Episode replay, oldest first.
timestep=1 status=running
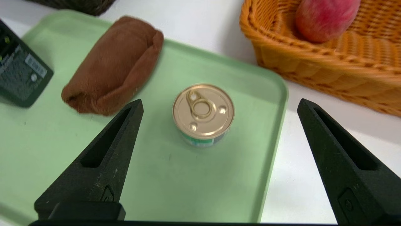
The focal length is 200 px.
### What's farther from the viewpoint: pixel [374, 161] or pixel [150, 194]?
pixel [150, 194]

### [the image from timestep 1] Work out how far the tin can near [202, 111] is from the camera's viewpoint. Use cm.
about 21.8 centimetres

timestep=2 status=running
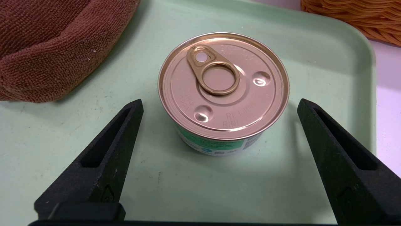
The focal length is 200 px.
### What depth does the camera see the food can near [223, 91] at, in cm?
about 10.0 centimetres

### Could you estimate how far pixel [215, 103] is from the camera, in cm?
about 10.0 centimetres

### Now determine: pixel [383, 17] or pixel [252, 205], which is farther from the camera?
pixel [383, 17]

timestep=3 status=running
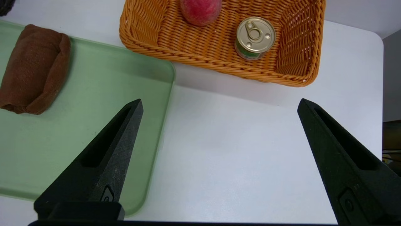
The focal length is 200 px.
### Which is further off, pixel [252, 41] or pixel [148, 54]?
pixel [252, 41]

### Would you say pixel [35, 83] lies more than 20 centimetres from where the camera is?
yes

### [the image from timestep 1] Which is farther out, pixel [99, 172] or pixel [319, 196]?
pixel [319, 196]

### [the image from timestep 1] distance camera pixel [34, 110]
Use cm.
about 25.3 centimetres

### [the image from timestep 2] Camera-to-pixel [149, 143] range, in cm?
about 12.9 centimetres

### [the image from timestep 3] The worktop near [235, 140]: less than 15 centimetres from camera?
no

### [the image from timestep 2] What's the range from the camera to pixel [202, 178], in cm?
about 11.9 centimetres

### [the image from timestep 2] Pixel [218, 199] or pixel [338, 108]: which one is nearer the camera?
pixel [218, 199]

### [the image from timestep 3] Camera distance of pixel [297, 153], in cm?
about 36.2 centimetres

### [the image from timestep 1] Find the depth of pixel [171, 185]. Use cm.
about 21.8 centimetres

